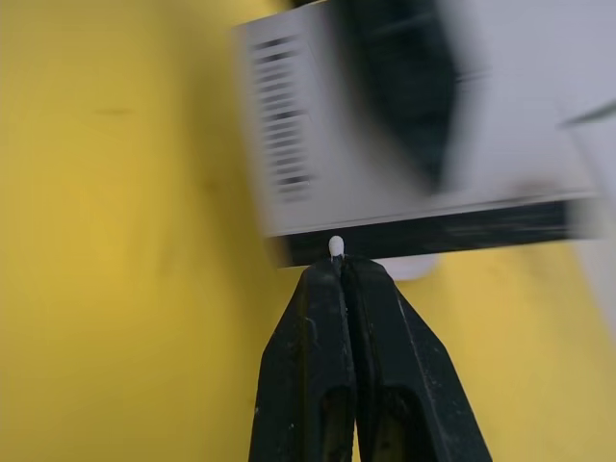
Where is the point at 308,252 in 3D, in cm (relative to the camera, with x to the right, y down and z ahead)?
(0.1, 0.8, 11.9)

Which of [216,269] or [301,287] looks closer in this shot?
[301,287]

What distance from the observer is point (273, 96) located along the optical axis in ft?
0.419

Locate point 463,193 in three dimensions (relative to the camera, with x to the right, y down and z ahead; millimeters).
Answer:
(45, -10, 106)

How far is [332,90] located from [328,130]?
13 mm

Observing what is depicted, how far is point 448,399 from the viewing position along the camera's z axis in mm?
59

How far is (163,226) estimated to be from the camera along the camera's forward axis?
0.149 metres

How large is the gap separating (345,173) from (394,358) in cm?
6.7

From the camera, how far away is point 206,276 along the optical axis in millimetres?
150

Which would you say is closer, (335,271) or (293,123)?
(335,271)

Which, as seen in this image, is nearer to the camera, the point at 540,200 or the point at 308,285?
the point at 308,285

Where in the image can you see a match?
(337, 247)

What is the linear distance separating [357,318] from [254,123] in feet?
0.276

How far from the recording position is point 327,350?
2.46 inches

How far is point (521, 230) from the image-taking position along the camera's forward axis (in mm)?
102

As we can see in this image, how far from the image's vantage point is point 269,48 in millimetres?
130

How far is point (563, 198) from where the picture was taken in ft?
0.328

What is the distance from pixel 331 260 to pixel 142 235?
8.8cm
